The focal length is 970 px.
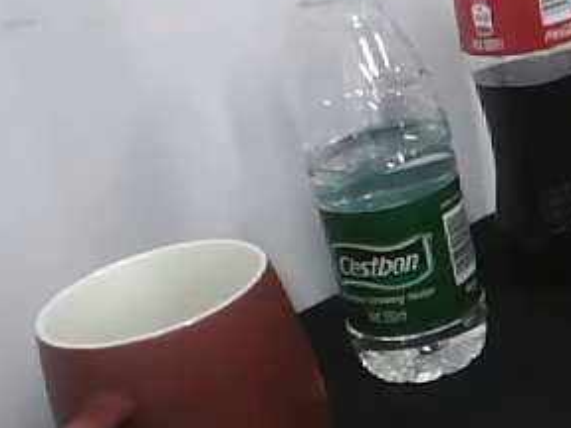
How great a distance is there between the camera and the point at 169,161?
9.65 inches

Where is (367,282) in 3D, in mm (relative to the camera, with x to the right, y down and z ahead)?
(17, 14, 204)

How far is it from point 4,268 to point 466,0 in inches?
4.72

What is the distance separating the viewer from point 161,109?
0.795 feet

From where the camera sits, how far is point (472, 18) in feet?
0.717

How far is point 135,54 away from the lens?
238 mm

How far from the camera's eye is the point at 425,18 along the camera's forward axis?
27.3cm

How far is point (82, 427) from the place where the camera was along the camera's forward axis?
6.32 inches

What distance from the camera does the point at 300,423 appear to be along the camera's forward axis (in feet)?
0.583

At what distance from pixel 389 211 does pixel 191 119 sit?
0.222ft

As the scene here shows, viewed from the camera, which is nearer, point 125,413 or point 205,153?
point 125,413

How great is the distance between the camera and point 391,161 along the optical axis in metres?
0.202

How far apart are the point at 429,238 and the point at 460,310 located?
0.058ft

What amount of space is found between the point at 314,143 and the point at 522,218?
0.186 feet

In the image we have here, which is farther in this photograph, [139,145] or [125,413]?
[139,145]

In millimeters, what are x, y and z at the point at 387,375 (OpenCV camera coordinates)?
(22, 35, 209)

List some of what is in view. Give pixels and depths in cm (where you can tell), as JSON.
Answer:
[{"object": "small clear water bottle", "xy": [385, 179]}, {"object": "dark cola bottle", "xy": [538, 82], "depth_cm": 21.5}, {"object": "red-brown mug", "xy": [181, 405], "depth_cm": 16.5}]
